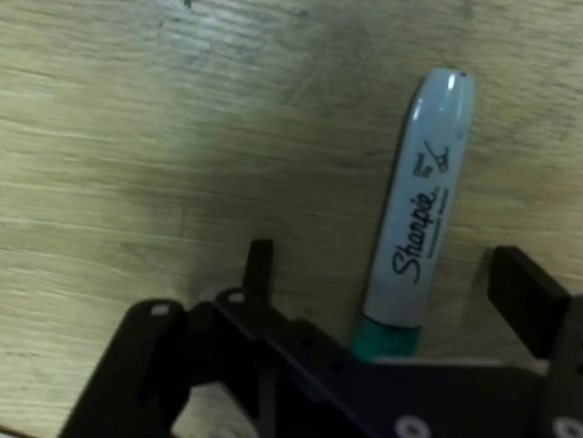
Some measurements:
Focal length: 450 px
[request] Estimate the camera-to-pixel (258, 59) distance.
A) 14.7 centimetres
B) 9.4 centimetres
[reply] A
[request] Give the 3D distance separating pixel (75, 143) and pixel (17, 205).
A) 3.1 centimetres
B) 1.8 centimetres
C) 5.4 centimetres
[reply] A
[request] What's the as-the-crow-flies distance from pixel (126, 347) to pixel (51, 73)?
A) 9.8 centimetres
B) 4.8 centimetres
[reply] A
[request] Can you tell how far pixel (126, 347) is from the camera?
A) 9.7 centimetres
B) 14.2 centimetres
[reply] A
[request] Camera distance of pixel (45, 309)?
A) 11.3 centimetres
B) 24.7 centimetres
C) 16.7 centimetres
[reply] C
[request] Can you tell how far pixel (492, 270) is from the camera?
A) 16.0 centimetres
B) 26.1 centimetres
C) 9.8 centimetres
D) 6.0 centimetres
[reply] A
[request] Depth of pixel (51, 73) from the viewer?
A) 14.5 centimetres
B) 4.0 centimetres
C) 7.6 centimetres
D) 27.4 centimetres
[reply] A
